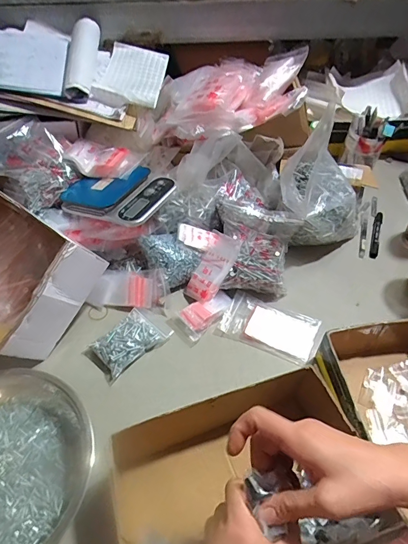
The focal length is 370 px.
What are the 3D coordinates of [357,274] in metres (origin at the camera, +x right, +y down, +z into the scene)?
(0.298, 0.004, 0.728)

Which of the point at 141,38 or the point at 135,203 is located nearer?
the point at 135,203

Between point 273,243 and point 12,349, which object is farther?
point 273,243

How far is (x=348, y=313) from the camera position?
2.180 feet

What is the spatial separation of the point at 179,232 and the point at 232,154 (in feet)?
0.711

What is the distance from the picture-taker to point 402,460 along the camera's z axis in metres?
0.310

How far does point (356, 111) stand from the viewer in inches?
34.59

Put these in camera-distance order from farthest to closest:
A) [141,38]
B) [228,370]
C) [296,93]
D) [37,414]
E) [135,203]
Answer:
1. [141,38]
2. [296,93]
3. [135,203]
4. [228,370]
5. [37,414]

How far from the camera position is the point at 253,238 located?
2.260 ft

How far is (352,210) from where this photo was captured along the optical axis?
70.3 cm

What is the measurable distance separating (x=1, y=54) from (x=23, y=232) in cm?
36.2

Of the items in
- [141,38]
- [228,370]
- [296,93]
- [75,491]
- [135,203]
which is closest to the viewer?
[75,491]

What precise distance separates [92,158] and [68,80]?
0.153 metres

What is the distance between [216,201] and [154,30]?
451 millimetres

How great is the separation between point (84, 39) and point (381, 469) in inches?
34.91

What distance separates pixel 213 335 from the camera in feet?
2.094

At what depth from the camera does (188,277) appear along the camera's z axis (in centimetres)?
69.1

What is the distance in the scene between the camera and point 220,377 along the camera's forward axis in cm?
58.6

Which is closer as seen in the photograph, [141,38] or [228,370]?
[228,370]

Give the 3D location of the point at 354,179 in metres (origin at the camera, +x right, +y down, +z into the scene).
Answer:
(0.307, -0.189, 0.766)

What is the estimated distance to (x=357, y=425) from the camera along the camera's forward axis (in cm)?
48.2

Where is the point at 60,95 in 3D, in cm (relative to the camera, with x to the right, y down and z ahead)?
(-26.8, -32.9, 69.8)

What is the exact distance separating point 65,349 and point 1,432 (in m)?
0.146
